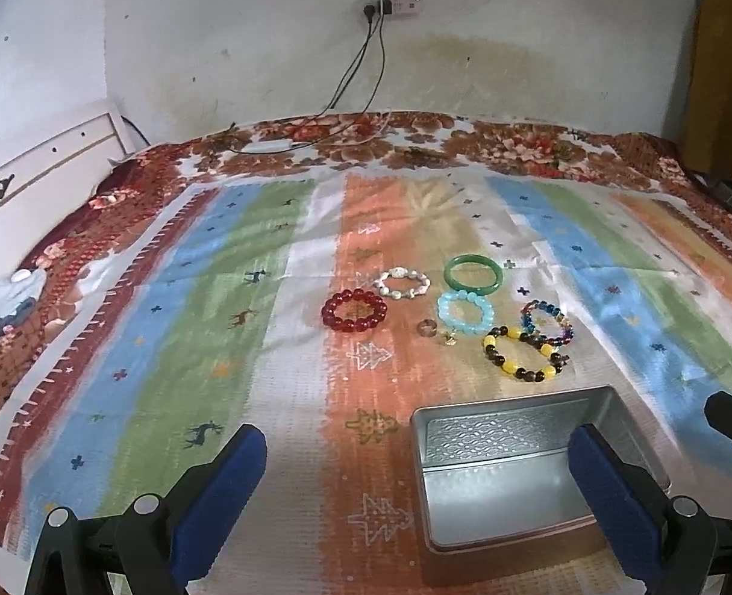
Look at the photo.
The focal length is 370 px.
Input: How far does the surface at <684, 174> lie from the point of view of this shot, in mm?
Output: 843
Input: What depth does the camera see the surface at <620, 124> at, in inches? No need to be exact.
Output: 40
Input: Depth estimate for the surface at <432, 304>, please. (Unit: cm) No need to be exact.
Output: 41
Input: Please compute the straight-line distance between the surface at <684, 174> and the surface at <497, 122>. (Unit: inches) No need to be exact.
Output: 26
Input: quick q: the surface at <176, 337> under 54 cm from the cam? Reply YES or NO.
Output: YES
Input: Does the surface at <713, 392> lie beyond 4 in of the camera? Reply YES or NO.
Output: YES
